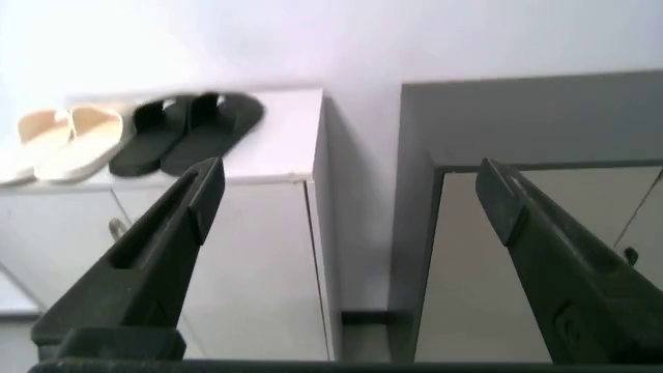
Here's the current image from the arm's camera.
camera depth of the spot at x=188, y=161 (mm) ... 427
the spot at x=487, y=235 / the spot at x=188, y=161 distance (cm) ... 41
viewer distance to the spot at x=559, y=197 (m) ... 0.42
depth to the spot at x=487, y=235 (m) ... 0.46
